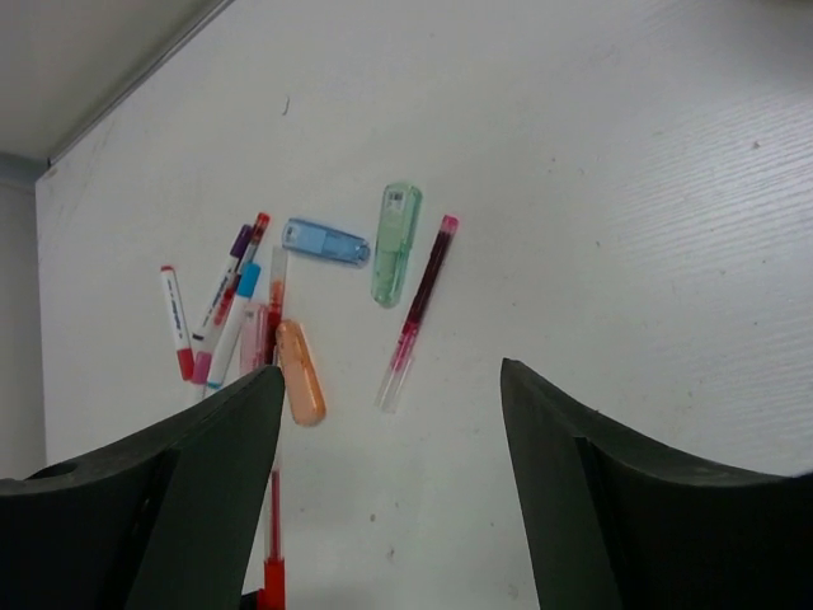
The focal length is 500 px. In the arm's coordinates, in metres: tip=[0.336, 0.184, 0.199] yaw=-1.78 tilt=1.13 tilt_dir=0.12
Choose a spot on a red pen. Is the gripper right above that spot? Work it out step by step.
Red pen: pixel (402, 359)
Going straight down, the gripper lands at: (570, 378)
Offset right in the picture ≈ -0.113 m
Offset up in the picture ≈ 0.016 m
Picture right, in the arm's axes = (cos(yaw), sin(yaw)) = (cos(-1.78), sin(-1.78)) = (-0.208, -0.978)
Picture up, in the arm's axes = (-sin(yaw), cos(yaw)) = (0.978, -0.208)
Move = offset right × picture right + offset up × picture up = -0.113 × (-0.208, -0.978) + 0.016 × (0.978, -0.208) = (0.039, 0.107) m
Target = tip + move = (0.336, 0.184) + (0.039, 0.107) = (0.375, 0.291) m
Length of the move = √(0.039² + 0.107²) = 0.114 m
Lined up (within 0.02 m)? 0.114 ≥ 0.02, so no
